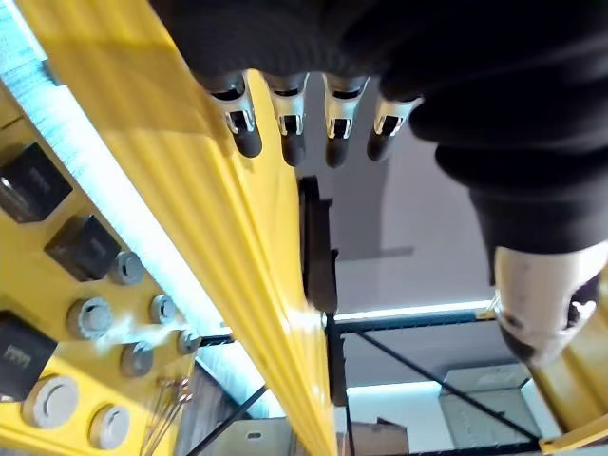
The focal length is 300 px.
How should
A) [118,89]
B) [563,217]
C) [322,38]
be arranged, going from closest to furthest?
1. [322,38]
2. [563,217]
3. [118,89]

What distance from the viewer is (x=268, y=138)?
0.213 m

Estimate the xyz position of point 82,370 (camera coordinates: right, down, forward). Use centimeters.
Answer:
(-40.2, 22.1, 52.1)

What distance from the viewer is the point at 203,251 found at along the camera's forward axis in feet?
0.755

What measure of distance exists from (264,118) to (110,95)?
0.281 ft

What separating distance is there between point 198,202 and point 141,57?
79 millimetres

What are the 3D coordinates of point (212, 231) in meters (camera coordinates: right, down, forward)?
(-0.069, -0.010, 0.207)

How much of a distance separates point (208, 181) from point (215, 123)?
0.034 m

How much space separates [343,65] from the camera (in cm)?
6.6

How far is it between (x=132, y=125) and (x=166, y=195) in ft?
0.148

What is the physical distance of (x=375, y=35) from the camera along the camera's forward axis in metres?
0.057

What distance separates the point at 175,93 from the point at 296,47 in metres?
0.113

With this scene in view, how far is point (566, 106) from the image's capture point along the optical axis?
70 mm

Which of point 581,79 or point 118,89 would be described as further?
point 118,89

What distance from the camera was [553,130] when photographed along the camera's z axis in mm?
74

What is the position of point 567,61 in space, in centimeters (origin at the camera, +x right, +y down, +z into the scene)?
(5.6, -4.0, 6.4)

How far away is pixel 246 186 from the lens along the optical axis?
0.175m

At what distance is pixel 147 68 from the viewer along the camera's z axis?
14.1 centimetres

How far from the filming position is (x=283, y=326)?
30.4cm

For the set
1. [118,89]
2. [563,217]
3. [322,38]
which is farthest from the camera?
[118,89]

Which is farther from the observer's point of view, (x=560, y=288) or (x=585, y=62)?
(x=560, y=288)

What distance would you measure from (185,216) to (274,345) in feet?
0.623
